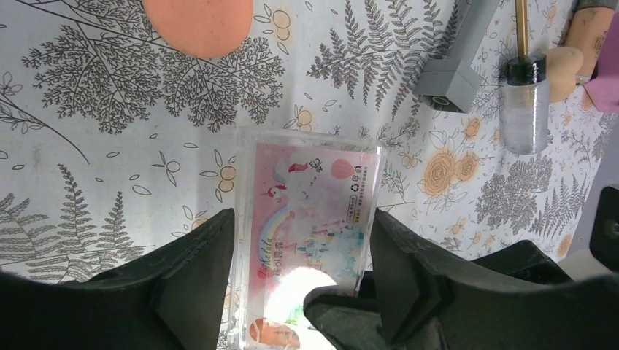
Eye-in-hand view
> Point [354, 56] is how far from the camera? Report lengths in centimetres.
~21.3 cm
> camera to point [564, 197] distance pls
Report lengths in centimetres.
~44.3 cm
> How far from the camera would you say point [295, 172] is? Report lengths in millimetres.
~131 mm
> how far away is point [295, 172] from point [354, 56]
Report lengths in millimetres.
~120 mm
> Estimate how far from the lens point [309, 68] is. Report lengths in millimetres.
~199 mm
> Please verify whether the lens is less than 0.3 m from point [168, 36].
Yep
